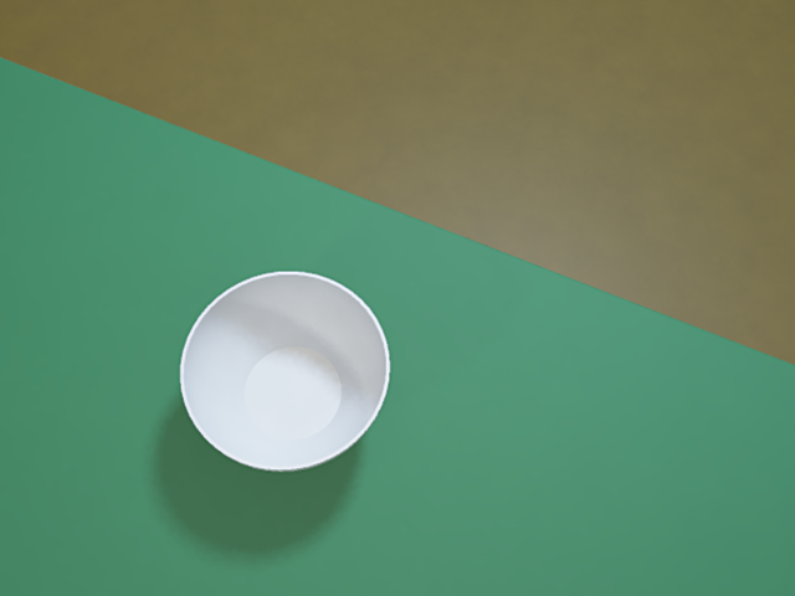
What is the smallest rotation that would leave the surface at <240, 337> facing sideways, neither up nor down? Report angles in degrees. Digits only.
37
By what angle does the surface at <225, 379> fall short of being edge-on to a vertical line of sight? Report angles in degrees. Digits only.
41
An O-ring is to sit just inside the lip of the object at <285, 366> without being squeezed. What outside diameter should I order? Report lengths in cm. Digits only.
13.5
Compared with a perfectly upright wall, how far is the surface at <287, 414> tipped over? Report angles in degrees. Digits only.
90
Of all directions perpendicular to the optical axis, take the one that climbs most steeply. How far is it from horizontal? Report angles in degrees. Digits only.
23
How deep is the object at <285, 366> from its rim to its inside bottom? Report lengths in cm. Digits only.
5.9
